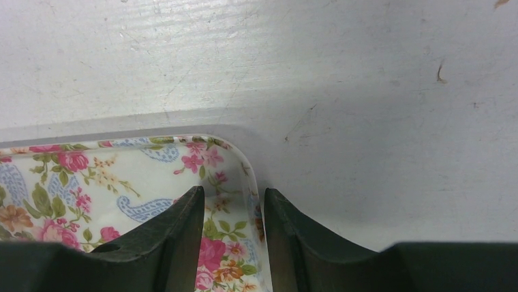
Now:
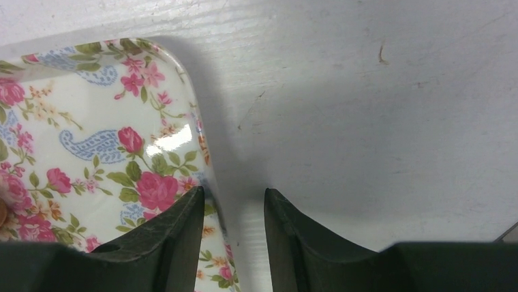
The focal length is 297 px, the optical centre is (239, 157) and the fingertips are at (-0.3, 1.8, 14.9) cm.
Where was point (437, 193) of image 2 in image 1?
[480, 212]
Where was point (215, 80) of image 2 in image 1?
[265, 92]
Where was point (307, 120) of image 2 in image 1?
[357, 134]
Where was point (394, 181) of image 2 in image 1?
[438, 198]
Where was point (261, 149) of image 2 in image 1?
[306, 161]
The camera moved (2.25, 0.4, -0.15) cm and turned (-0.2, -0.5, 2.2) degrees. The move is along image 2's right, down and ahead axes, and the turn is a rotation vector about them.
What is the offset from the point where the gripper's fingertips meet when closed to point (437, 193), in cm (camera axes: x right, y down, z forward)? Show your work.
Same point in image 1: (480, 212)
Lens distortion: small
With the camera's turn undone = (480, 212) rotated by (0.2, 0.5, -2.2) degrees = (486, 202)
Parallax in x = 486 - 437 = 49 px
Pixels from centre = 486 - 239 = 247 px
Depth = (focal length * move right - pixels from centre * move ahead) / parallax = (297 * 2.25 - 247 * (-0.15)) / 49 = (668.25 - (-37.05)) / 49 = 705.3 / 49 = 14.4 cm
Right of the camera = (x - centre x) * depth / focal length = (437 - 239) * 14.4 / 297 = 9.6 cm
Down from the camera = (y - centre y) * depth / focal length = (193 - 157) * 14.4 / 297 = 1.7 cm
From the fingertips = (right, down, depth) - fingertips = (9.6, 1.7, 14.4) - (-0.3, 1.8, 14.9) = (9.9, -0.1, -0.5) cm
Between the fingers? no
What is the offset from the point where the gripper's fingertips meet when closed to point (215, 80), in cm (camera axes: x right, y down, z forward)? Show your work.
Same point in image 1: (265, 92)
Lens distortion: small
With the camera's turn undone = (265, 92) rotated by (0.2, 0.5, -2.2) degrees = (265, 90)
Parallax in x = 265 - 215 = 50 px
Pixels from centre = 265 - 239 = 26 px
Depth = (focal length * move right - pixels from centre * move ahead) / parallax = (297 * 2.25 - 26 * (-0.15)) / 50 = (668.25 - (-3.9)) / 50 = 672.15 / 50 = 13.4 cm
Right of the camera = (x - centre x) * depth / focal length = (215 - 239) * 13.4 / 297 = -1.1 cm
Down from the camera = (y - centre y) * depth / focal length = (80 - 157) * 13.4 / 297 = -3.5 cm
From the fingertips = (right, down, depth) - fingertips = (-1.1, -3.5, 13.4) - (-0.3, 1.8, 14.9) = (-0.8, -5.3, -1.5) cm
Between the fingers? no
